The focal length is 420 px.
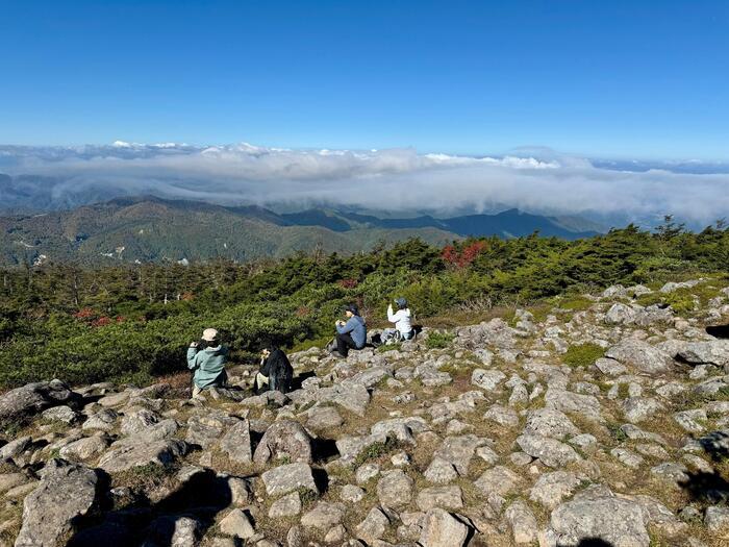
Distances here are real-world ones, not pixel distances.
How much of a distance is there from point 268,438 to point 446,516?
3552 mm

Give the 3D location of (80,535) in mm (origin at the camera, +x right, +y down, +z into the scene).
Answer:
(-3415, 3145, 5020)

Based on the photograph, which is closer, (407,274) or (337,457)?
(337,457)

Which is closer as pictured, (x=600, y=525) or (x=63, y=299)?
(x=600, y=525)

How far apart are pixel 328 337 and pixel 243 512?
14.6 meters

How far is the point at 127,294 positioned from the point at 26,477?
186 feet

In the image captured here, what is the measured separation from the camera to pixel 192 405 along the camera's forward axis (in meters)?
10.0

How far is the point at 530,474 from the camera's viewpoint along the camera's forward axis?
6520 millimetres

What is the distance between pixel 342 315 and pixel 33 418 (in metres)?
16.9

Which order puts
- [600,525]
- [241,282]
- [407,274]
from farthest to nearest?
[241,282] > [407,274] > [600,525]

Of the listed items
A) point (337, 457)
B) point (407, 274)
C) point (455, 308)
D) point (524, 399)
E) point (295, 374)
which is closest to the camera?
point (337, 457)

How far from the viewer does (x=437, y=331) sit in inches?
594

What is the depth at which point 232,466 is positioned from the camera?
725 cm

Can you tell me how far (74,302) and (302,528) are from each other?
70.6 m

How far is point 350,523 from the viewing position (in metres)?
5.79

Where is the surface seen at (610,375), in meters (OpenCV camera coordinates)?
(5.81, 2.41, 9.84)

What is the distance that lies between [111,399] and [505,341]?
1117cm

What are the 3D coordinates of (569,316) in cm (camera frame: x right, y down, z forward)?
(700, 146, 1427)

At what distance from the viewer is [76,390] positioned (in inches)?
491

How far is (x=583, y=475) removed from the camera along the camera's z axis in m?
6.31

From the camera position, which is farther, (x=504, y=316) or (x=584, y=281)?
(x=584, y=281)

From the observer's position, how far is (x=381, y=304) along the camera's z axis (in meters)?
26.4

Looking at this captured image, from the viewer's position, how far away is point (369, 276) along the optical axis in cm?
3794
